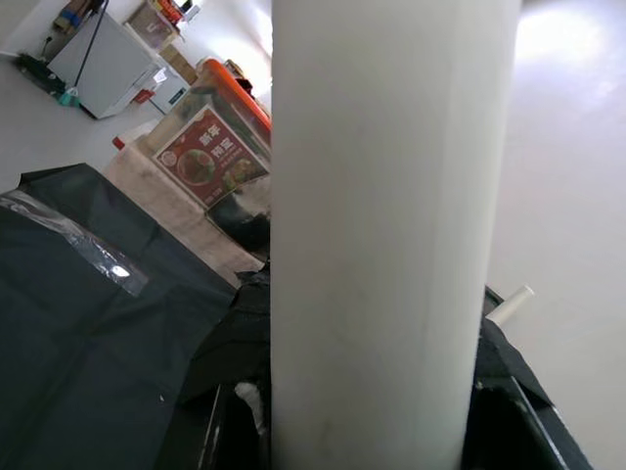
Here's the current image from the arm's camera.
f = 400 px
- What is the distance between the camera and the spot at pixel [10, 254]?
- 34.7 cm
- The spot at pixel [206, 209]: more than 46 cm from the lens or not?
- yes
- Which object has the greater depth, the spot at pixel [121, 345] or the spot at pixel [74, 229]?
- the spot at pixel [74, 229]
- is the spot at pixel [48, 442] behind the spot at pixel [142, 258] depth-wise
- no
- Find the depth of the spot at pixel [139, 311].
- 43.4 cm
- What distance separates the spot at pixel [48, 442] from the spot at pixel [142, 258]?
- 30.4 cm
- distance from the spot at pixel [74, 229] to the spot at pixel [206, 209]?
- 55.8 cm
